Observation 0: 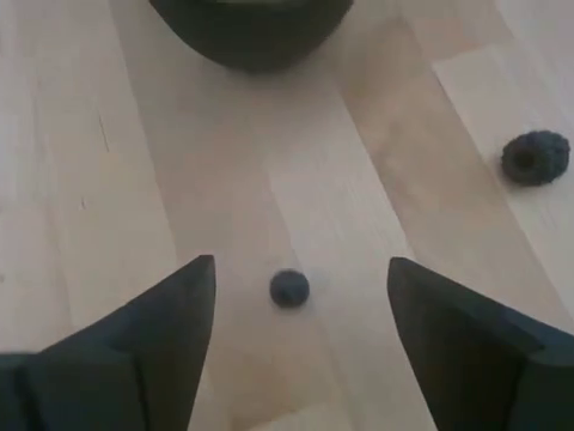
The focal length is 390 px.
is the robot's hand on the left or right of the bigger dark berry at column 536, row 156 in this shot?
Left.

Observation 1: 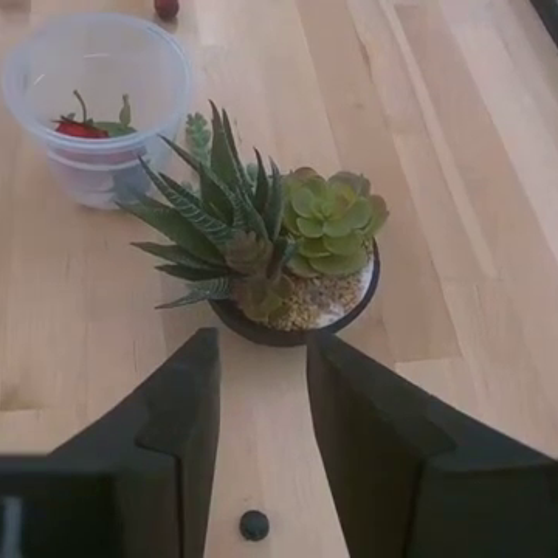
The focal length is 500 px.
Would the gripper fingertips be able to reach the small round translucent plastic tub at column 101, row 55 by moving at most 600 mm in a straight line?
Yes.

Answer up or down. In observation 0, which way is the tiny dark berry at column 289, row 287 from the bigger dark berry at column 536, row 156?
Down.

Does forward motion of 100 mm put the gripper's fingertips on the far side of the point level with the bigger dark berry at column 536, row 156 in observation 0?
Yes.

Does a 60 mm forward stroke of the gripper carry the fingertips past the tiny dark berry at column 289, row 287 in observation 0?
Yes.

